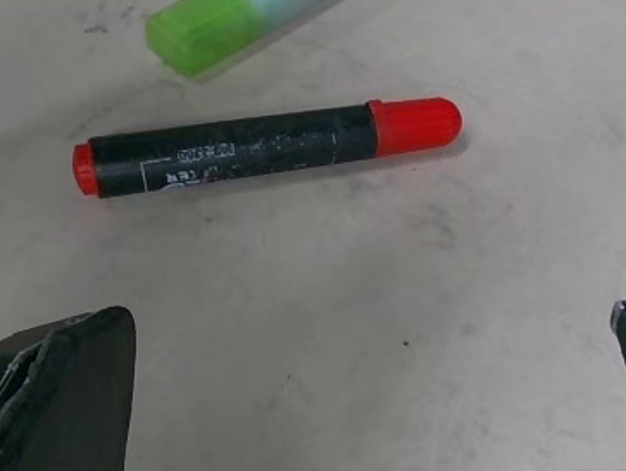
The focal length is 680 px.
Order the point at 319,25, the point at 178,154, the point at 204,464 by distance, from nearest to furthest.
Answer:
the point at 204,464
the point at 178,154
the point at 319,25

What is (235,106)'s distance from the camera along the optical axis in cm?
21.8

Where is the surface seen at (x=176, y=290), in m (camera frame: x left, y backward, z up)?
(0.037, -0.183, -0.015)

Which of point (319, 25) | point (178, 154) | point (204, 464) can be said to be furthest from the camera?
point (319, 25)

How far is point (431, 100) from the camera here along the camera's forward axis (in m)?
0.22

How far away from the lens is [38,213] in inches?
7.60

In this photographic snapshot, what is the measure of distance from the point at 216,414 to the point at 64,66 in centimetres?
12.7

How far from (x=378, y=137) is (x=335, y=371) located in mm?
74

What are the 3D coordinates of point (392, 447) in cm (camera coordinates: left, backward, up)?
(-1.9, -16.6, -5.2)

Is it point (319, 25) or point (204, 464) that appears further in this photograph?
point (319, 25)

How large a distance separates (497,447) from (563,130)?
0.11 meters

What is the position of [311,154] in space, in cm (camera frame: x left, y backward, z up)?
(0.1, -20.4, 2.4)

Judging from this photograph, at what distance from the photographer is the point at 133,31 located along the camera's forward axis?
23.2 centimetres

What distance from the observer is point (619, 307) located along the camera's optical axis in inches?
3.91

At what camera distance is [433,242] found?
199 mm

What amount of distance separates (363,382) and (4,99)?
0.14m

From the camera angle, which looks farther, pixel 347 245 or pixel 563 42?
pixel 563 42

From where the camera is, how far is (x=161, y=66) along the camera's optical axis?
225 mm

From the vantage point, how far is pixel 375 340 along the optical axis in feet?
0.59

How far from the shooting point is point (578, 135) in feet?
0.74

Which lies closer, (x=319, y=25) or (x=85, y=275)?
(x=85, y=275)

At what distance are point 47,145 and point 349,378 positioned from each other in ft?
0.38

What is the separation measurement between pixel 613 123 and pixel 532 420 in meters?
0.11
